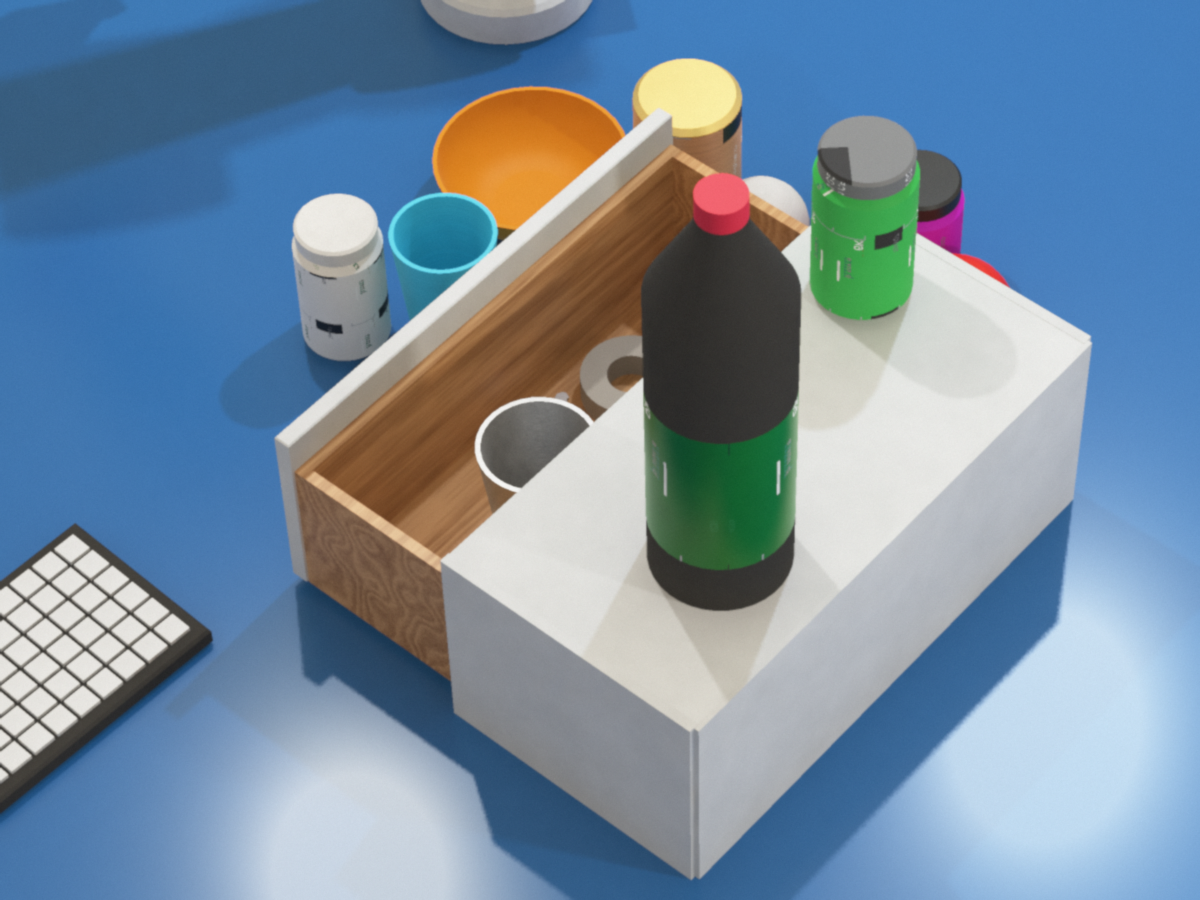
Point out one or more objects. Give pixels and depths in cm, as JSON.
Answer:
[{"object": "bowl", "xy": [521, 149], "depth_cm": 265.7}]

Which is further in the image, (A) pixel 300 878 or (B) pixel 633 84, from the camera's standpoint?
(B) pixel 633 84

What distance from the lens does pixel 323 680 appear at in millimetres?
2382

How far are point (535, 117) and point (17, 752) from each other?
0.617 m

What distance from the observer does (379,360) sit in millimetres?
2356

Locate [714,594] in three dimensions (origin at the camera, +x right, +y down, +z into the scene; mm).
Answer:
(67, 84, 2203)

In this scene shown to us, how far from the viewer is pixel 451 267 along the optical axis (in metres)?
2.549

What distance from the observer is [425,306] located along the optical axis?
8.192 ft

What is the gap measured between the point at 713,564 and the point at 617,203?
0.374 m

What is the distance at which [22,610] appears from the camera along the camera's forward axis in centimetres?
240.1

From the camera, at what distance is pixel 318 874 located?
229.0 centimetres

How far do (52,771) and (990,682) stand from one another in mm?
588

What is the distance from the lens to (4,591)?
2411 mm

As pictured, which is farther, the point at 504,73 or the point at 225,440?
the point at 504,73

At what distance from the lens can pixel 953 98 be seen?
2.693 m

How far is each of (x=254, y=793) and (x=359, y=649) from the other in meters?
0.125

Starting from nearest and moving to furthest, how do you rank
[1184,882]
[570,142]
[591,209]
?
1. [1184,882]
2. [591,209]
3. [570,142]

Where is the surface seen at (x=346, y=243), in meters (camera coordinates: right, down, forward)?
(-0.166, -0.135, 2.468)
